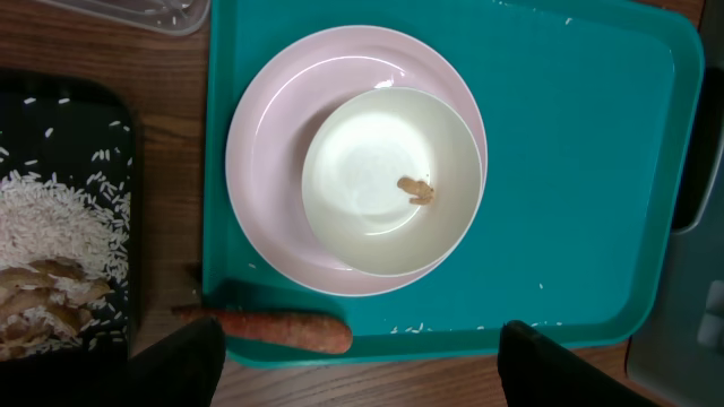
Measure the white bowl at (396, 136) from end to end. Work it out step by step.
True span ≈ 12.1 cm
Endpoints: (350, 264), (434, 97)
Apparent span = √((434 - 350)² + (264 - 97)²) = 187 px
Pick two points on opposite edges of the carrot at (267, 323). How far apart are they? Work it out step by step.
True span ≈ 12.1 cm
Endpoints: (177, 307), (352, 339)
Apparent span = √((352 - 177)² + (339 - 307)²) = 178 px
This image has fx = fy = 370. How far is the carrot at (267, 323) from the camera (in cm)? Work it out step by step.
Distance from the camera = focal length · true span / apparent span = 370 · 12.1 / 178 = 25.2 cm
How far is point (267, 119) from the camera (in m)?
0.240
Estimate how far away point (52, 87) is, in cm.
21.8
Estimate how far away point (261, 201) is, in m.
0.249
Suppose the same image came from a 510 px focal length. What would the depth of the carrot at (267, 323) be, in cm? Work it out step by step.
Distance from the camera = focal length · true span / apparent span = 510 · 12.1 / 178 = 34.7 cm
